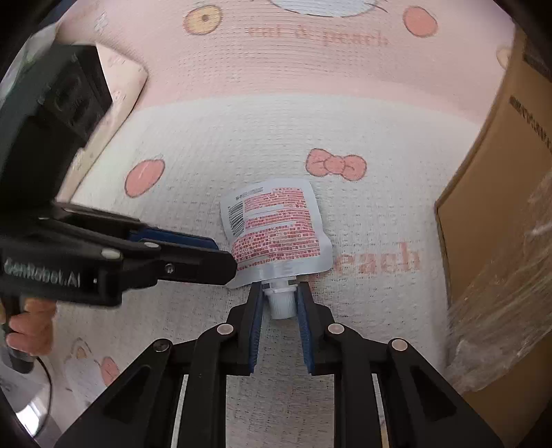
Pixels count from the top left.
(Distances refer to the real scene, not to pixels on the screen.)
Tell me the distance between the spot at (394, 100) and the spot at (437, 134). No need to be exact.
Answer: 8 cm
Estimate depth: the spot at (176, 314). No need to be exact.
Answer: 15 cm
Not the pixel distance, the real one: how far is the spot at (402, 373) from the spot at (393, 199)? No need to be exact.
Answer: 15 cm
depth check: the spot at (402, 373) beyond the spot at (393, 199)? Write 1 for yes and 0 for no.
Answer: 0
how far away is the spot at (313, 370) from the camera in this shot
No need to be exact.
Answer: 6 cm
